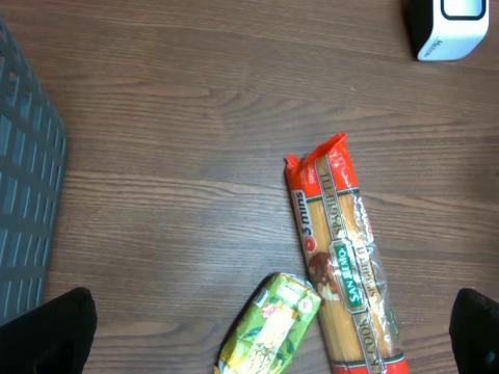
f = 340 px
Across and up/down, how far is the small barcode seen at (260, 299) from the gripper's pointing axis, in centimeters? You'd move 0.7 cm left and 19.3 cm down.
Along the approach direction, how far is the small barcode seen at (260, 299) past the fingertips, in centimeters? 20.0 cm or so.
